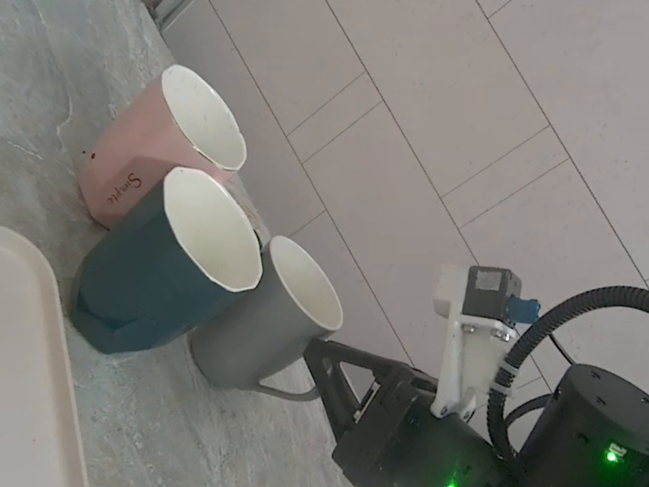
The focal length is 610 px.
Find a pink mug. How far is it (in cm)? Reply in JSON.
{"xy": [173, 126], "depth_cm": 40.1}
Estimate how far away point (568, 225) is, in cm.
63.4
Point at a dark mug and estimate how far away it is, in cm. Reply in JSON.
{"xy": [173, 263], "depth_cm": 34.6}
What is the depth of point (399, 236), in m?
0.709
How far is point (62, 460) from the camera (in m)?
0.347
